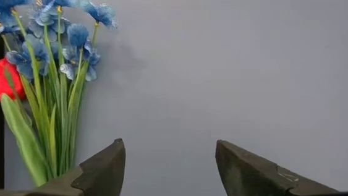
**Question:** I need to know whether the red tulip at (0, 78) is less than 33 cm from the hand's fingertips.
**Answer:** Yes.

